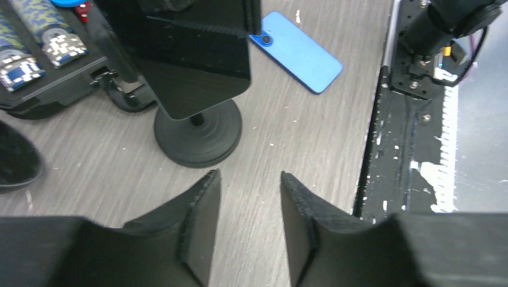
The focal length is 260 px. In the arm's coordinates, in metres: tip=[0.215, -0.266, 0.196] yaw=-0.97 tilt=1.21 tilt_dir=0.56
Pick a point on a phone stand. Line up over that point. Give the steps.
Phone stand: at (198, 140)
Where the gripper would land: (235, 207)
Error right in the picture ≈ -0.048 m
Error up in the picture ≈ 0.080 m
Picture right, in the arm's axes = (cos(yaw), sin(yaw)) = (cos(-0.97), sin(-0.97)) = (0.565, -0.825)
Picture up, in the arm's axes = (-sin(yaw), cos(yaw)) = (0.825, 0.565)
Move = error right · picture right + error up · picture up = -0.048 · (0.565, -0.825) + 0.080 · (0.825, 0.565) = (0.039, 0.085) m
New position = tip + move = (0.215, -0.266) + (0.039, 0.085) = (0.254, -0.181) m
Length of the move = √(0.039² + 0.085²) = 0.094 m
Lined up before moving (within 0.02 m)? 0.094 ≥ 0.02, so no
